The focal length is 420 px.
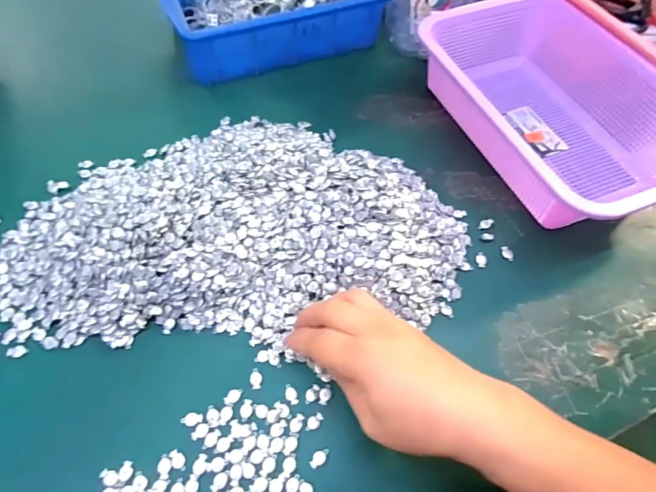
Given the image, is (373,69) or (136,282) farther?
(373,69)

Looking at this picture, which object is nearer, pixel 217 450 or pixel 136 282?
pixel 217 450

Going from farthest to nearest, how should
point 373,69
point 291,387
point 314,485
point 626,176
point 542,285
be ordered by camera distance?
point 373,69 → point 626,176 → point 542,285 → point 291,387 → point 314,485

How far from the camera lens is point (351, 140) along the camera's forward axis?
428 millimetres

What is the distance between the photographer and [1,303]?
1.037ft

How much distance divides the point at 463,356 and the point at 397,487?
0.106 metres

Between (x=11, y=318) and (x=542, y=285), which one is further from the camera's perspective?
(x=542, y=285)

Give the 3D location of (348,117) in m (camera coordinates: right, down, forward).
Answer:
(0.021, -0.139, 0.446)

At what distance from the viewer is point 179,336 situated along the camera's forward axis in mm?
320

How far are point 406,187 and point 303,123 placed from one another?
13.9 centimetres

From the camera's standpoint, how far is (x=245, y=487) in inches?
10.90

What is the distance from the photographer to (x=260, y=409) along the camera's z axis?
0.300 m

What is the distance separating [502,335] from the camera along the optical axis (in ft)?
1.125

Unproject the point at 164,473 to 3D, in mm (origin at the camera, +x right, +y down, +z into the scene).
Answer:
(-107, 148, 276)

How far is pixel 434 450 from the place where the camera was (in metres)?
0.234

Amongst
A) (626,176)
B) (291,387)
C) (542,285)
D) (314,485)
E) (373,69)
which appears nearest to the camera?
(314,485)

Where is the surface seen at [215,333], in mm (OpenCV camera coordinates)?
(-88, 67, 323)

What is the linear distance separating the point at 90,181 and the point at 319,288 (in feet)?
0.775

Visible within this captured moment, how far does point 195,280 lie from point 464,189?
10.35 inches

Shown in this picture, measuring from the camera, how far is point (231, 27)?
409 millimetres

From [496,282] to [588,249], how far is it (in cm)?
9.7

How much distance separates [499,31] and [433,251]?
0.283 meters

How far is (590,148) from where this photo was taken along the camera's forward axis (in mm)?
437
